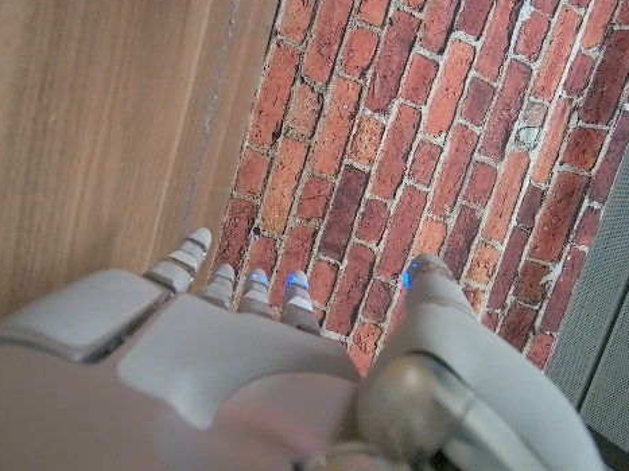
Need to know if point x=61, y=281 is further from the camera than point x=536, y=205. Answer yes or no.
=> no
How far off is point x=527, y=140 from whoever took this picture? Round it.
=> approx. 28 inches
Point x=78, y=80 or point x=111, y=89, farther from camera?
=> point x=111, y=89
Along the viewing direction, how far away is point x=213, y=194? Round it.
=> approx. 19 inches
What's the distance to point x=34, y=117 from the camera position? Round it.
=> approx. 5 inches
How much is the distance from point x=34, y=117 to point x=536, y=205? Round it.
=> approx. 35 inches
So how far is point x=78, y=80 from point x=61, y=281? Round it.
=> approx. 4 inches
